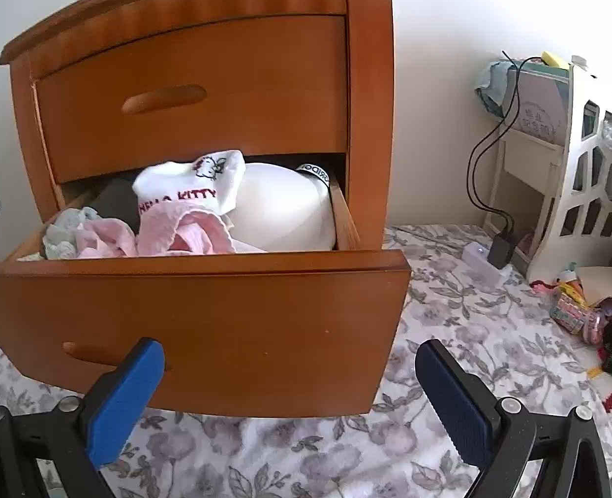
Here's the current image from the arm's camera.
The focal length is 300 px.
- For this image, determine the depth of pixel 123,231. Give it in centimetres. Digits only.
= 22.1
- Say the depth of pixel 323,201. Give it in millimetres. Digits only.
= 296
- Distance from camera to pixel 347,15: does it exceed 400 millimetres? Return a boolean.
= false
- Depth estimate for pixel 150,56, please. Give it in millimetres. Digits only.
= 232
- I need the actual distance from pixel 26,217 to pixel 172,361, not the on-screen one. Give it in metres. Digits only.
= 1.015
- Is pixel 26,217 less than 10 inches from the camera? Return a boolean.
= false
